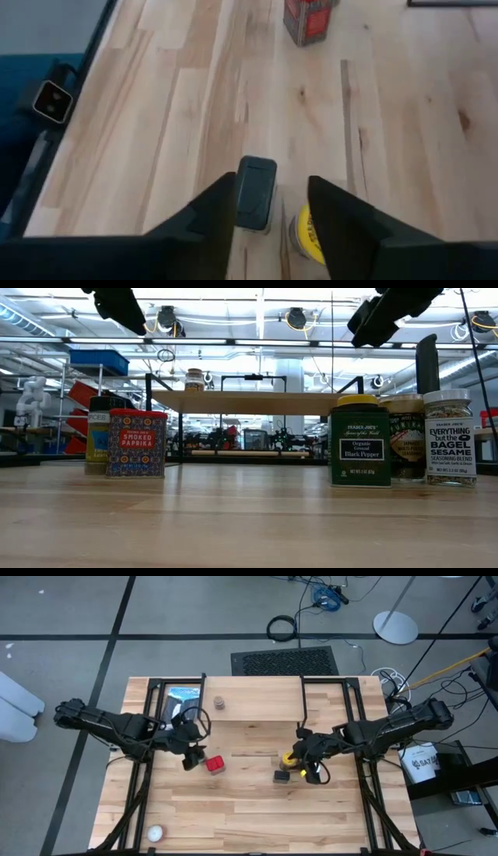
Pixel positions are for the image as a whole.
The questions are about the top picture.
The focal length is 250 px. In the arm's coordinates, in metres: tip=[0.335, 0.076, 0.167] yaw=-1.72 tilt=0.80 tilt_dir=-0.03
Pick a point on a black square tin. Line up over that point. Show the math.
Black square tin: at (255, 193)
Spot straight below the gripper: (279, 228)
Offset right in the image ≈ -0.018 m
Offset up in the image ≈ 0.018 m
Image right, in the arm's axes = (cos(yaw), sin(yaw)) = (cos(-1.72), sin(-1.72)) = (-0.149, -0.989)
Image up, in the arm's axes = (-sin(yaw), cos(yaw)) = (0.989, -0.149)
Move = offset right × image right + offset up × image up = -0.018 × (-0.149, -0.989) + 0.018 × (0.989, -0.149) = (0.020, 0.015) m
Target = tip + move = (0.335, 0.076) + (0.020, 0.015) = (0.355, 0.091) m
Length of the move = √(0.020² + 0.015²) = 0.025 m
Lined up before moving (within 0.02 m)? 0.025 ≥ 0.02, so no
